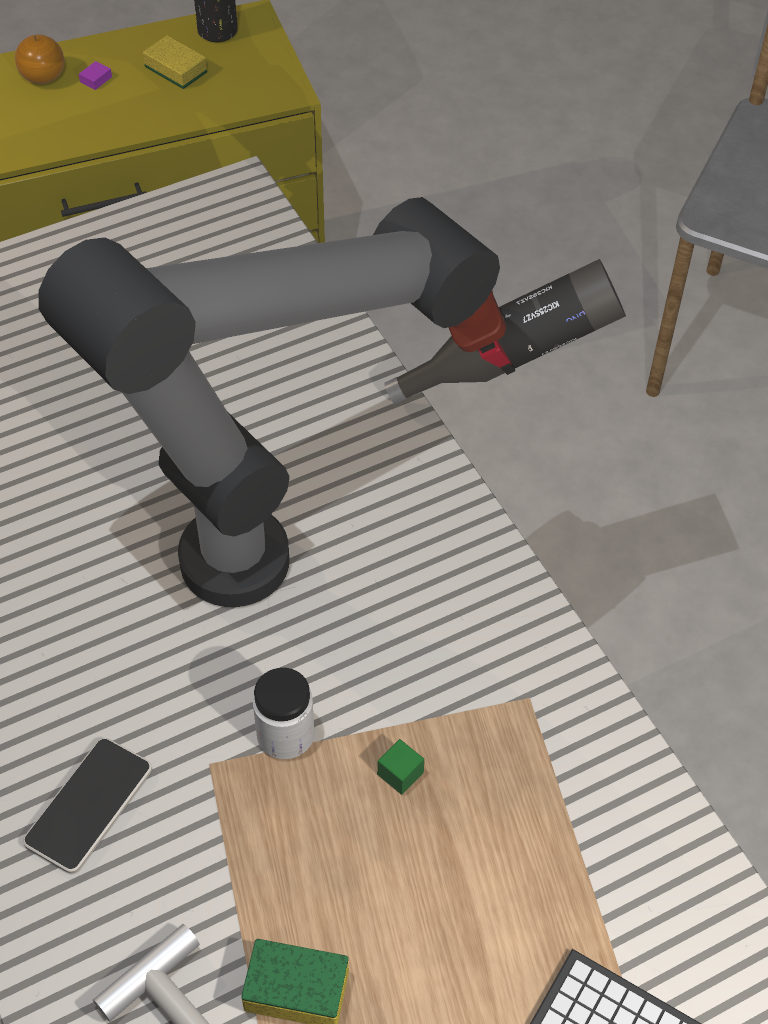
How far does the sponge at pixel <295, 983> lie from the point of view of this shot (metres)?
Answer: ~1.47 m.
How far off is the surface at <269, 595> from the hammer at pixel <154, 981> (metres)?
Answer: ~0.46 m.
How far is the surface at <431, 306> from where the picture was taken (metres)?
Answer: ~1.60 m.
